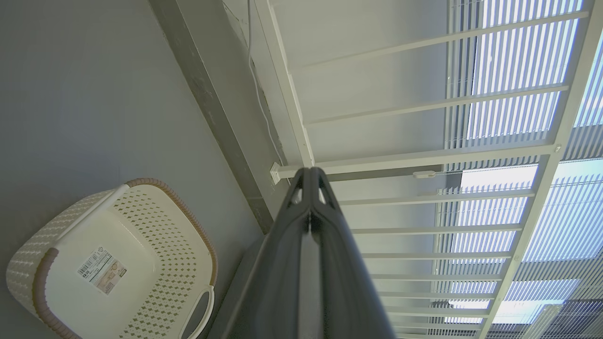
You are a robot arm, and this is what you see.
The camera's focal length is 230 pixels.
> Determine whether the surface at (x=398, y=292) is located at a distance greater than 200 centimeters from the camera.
nope
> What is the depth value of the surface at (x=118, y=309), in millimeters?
approximately 416 millimeters
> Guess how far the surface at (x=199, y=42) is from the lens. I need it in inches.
approximately 24.2 inches
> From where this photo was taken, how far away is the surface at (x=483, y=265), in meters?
approximately 1.116 meters
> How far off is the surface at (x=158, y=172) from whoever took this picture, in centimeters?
approximately 53.7 centimeters
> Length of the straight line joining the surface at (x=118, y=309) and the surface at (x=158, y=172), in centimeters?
approximately 28.6 centimeters
